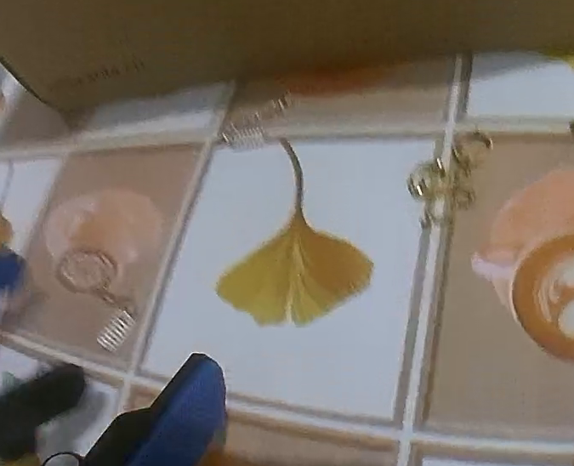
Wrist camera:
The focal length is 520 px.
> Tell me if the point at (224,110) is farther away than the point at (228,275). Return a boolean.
True
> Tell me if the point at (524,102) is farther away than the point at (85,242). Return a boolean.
False
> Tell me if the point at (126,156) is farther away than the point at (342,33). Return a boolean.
True
